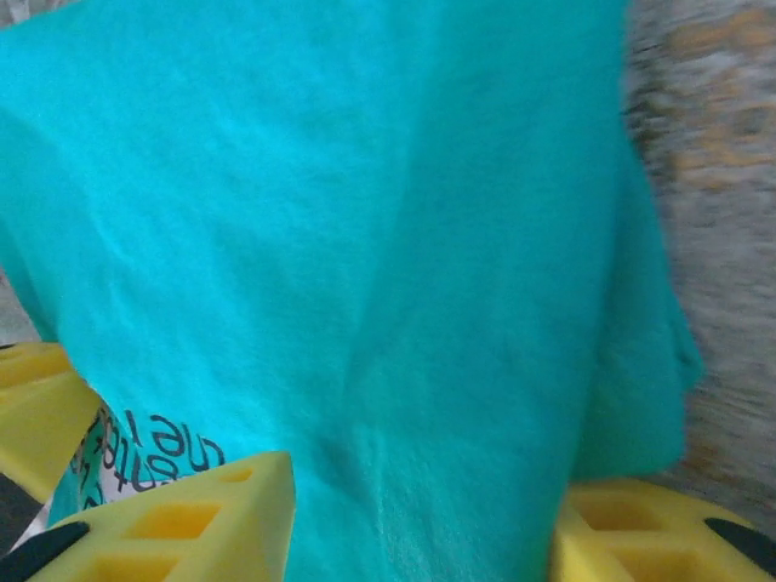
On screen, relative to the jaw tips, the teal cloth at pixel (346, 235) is higher.
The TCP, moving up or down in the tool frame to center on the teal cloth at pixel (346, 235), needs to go 4 cm up.
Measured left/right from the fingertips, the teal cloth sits 1 cm to the left.
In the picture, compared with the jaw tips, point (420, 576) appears lower.
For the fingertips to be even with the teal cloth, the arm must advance 3 cm.
